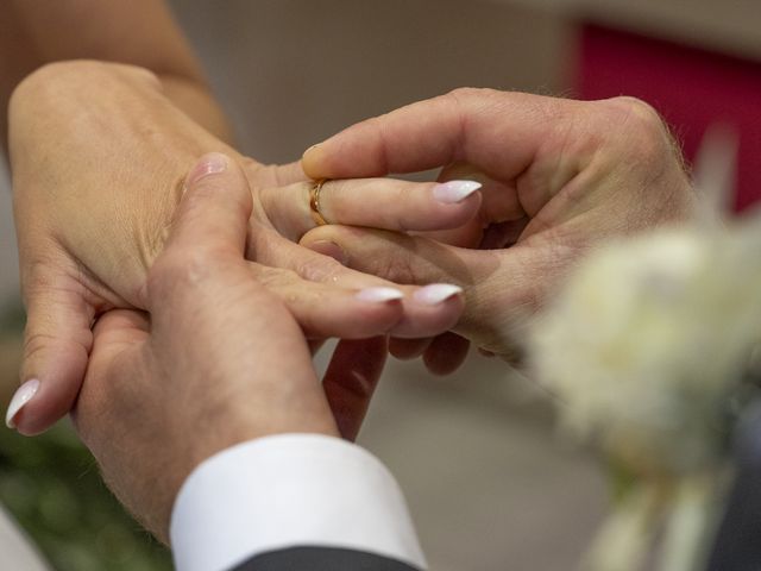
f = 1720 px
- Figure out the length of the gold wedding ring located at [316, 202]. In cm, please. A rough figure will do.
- ~2 cm
